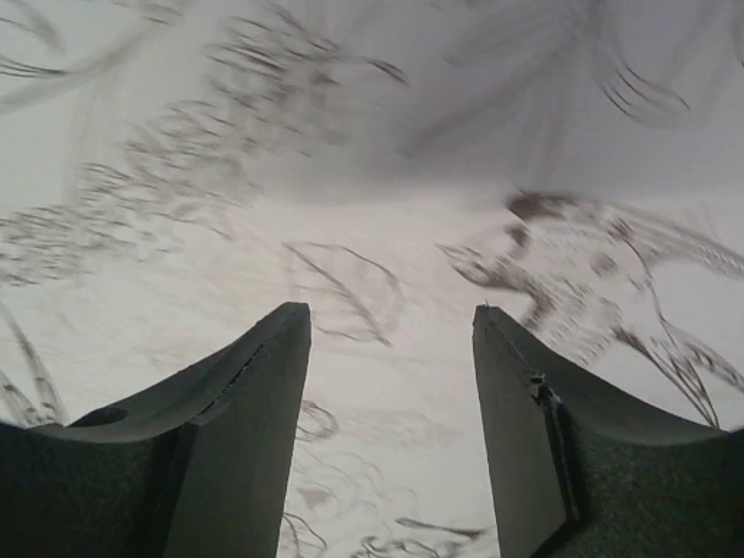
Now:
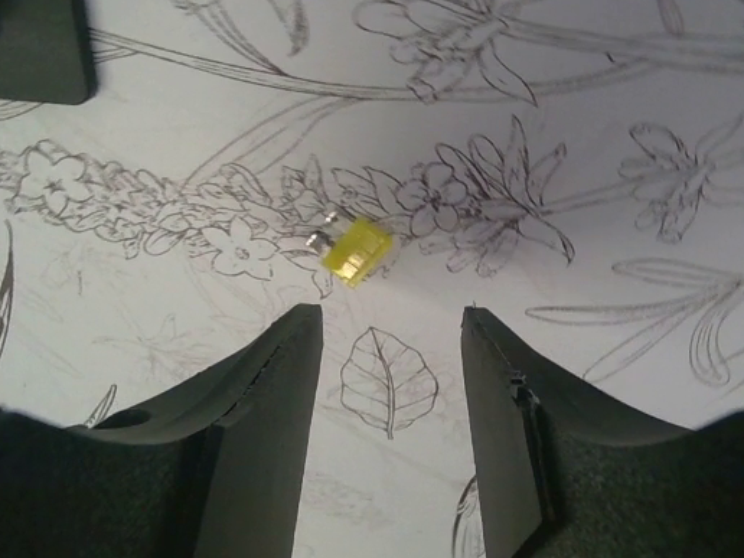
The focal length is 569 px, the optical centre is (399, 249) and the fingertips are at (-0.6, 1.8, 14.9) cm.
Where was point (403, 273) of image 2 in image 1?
[272, 181]
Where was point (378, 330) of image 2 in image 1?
[294, 244]
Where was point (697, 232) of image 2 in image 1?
out of view
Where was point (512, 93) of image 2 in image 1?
out of view
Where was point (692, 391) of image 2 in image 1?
[652, 141]
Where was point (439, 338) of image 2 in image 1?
[350, 224]
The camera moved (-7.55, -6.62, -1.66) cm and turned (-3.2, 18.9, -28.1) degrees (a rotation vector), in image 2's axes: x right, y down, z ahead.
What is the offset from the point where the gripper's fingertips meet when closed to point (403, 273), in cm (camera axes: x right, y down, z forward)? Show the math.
Match in image 1: (272, 181)
Lens distortion: small
Without the rotation = (272, 181) rotated by (3.2, -18.9, 28.1) degrees = (122, 30)
Disparity in x = 122 - 403 = -281 px
Pixels from centre = 122 - 399 = -277 px
Depth = (focal length * move right - pixels from centre * move ahead) / disparity = (569 * (-7.55) - (-277) * (-1.66)) / (-281) = (-4295.95 - 459.82) / (-281) = -4755.77 / (-281) = 16.9 cm
Right of the camera = (x - centre x) * depth / focal length = (403 - 399) * 16.9 / 569 = 0.1 cm
Down from the camera = (y - centre y) * depth / focal length = (273 - 249) * 16.9 / 569 = 0.7 cm
From the fingertips = (right, down, depth) - fingertips = (0.1, 0.7, 16.9) - (-0.6, 1.8, 14.9) = (0.7, -1.1, 2.0) cm
Would closing now pinch that exact spot? no
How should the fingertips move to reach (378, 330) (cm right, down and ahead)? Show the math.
Match in image 1: (294, 244)
Lens distortion: small
Without the rotation = (294, 244) rotated by (3.2, -18.9, 28.1) degrees = (112, 106)
Disparity in x = 112 - 378 = -266 px
Pixels from centre = 112 - 399 = -287 px
Depth = (focal length * move right - pixels from centre * move ahead) / disparity = (569 * (-7.55) - (-287) * (-1.66)) / (-266) = (-4295.95 - 476.42) / (-266) = -4772.37 / (-266) = 17.9 cm
Right of the camera = (x - centre x) * depth / focal length = (378 - 399) * 17.9 / 569 = -0.7 cm
Down from the camera = (y - centre y) * depth / focal length = (330 - 249) * 17.9 / 569 = 2.5 cm
From the fingertips = (right, down, depth) - fingertips = (-0.7, 2.5, 17.9) - (-0.6, 1.8, 14.9) = (-0.1, 0.7, 3.0) cm
Would closing now pinch that exact spot? no
